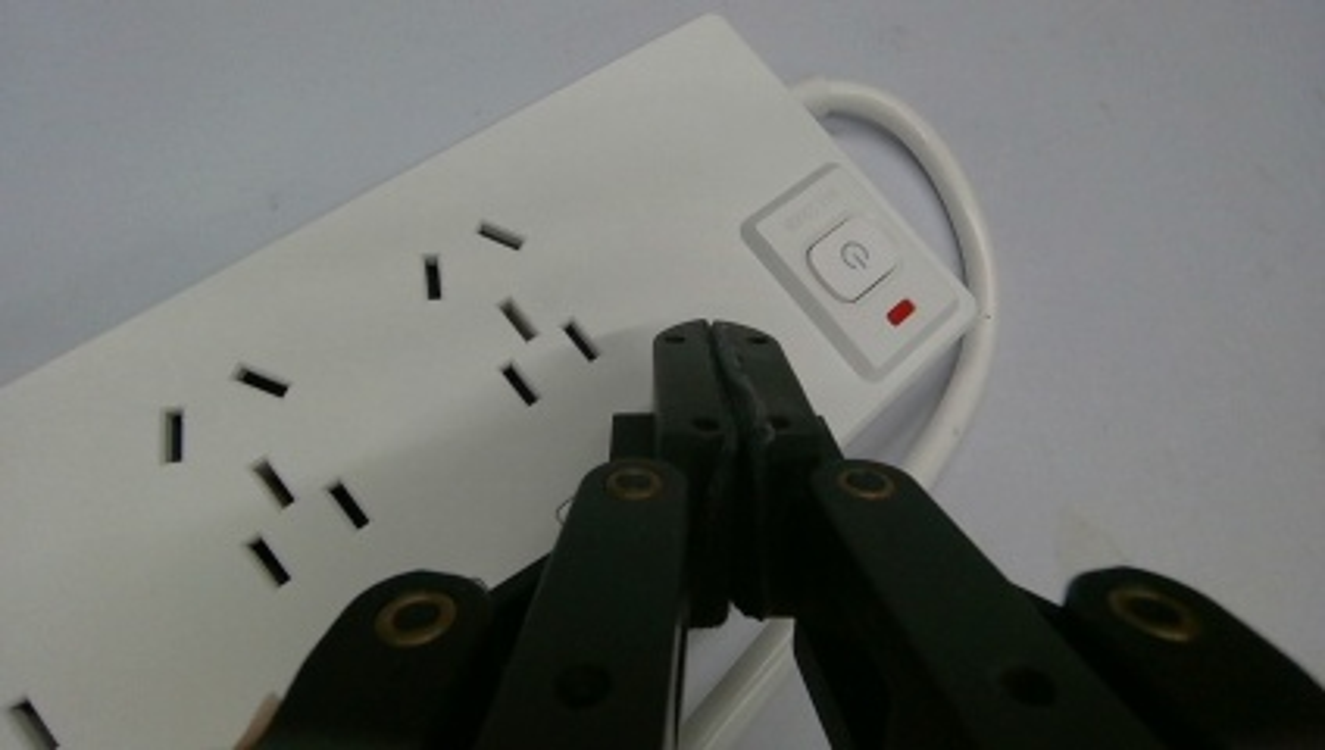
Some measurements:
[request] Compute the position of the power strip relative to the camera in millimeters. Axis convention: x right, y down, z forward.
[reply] (-51, 8, 102)
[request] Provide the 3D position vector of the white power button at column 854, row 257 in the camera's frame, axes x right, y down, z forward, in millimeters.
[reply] (36, -22, 126)
